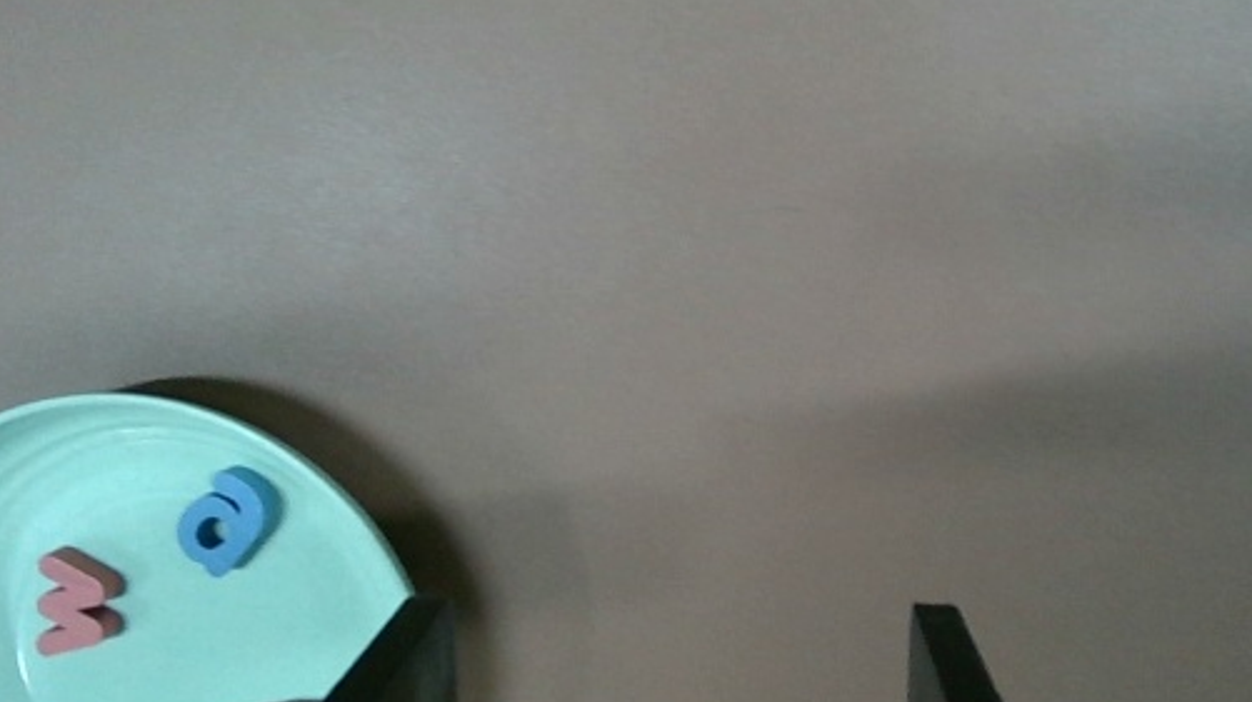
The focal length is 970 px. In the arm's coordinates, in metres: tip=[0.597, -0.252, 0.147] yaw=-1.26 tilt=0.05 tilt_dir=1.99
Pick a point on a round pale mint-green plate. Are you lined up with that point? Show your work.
Round pale mint-green plate: pixel (98, 475)
Going straight down, the gripper lands at: (733, 447)
Error right in the image ~ -0.213 m
Error up in the image ~ -0.007 m
Image right, in the arm's axes = (cos(yaw), sin(yaw)) = (cos(-1.26), sin(-1.26)) = (0.306, -0.952)
Image up, in the arm's axes = (-sin(yaw), cos(yaw)) = (0.952, 0.306)
Move = error right * image right + error up * image up = -0.213 * (0.306, -0.952) + (-0.007) * (0.952, 0.306) = (-0.072, 0.201) m
New position = tip + move = (0.597, -0.252) + (-0.072, 0.201) = (0.525, -0.051) m
Distance to move = sqrt((-0.072)**2 + 0.201**2) = 0.214 m
Lined up (within 0.02 m)? 0.214 >= 0.02, so no
